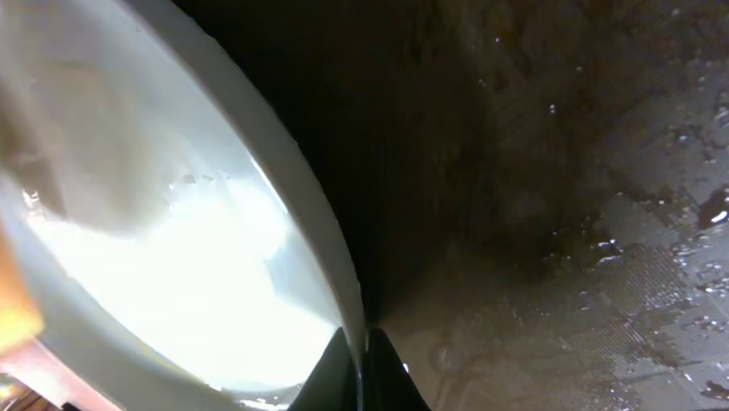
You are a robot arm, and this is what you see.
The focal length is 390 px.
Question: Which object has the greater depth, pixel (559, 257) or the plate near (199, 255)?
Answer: the plate near (199, 255)

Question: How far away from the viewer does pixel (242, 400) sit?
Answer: 14.8 centimetres

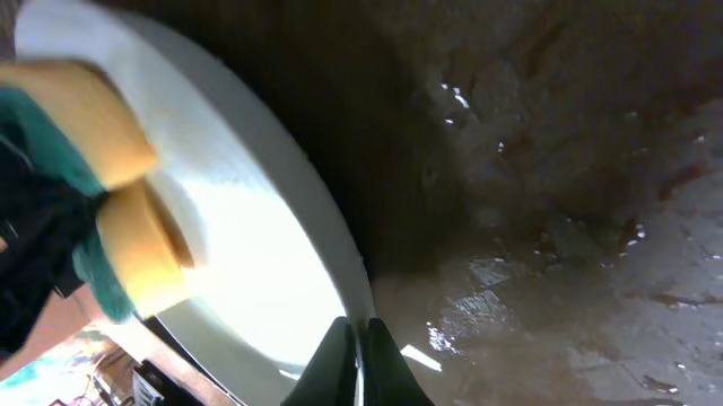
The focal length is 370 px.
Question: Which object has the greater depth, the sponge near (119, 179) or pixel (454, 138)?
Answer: the sponge near (119, 179)

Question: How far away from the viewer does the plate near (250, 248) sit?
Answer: 14.9 centimetres

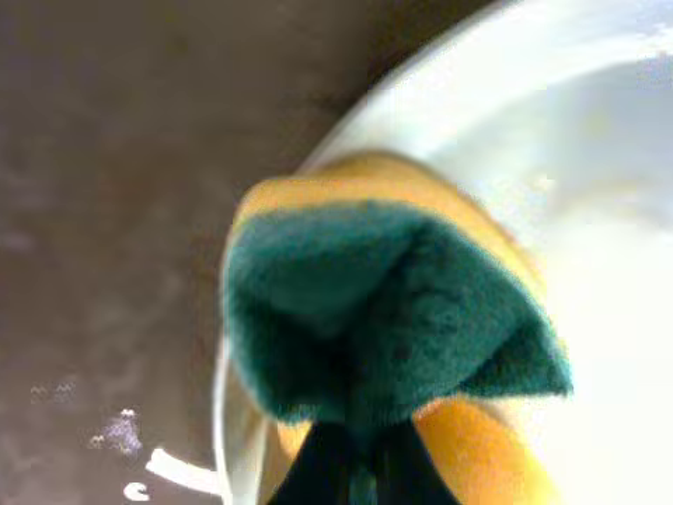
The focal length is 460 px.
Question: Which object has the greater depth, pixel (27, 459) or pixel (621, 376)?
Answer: pixel (27, 459)

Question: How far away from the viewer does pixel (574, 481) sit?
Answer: 12.0 centimetres

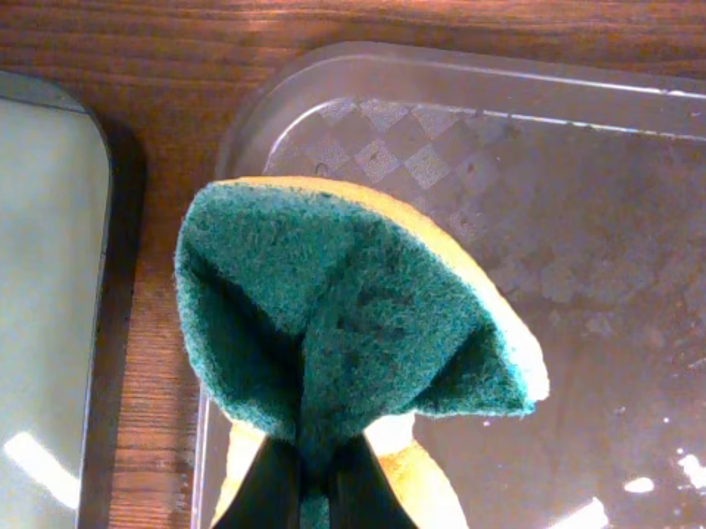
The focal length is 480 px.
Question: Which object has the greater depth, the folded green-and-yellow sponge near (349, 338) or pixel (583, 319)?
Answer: pixel (583, 319)

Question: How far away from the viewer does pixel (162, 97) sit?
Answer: 16.8 centimetres

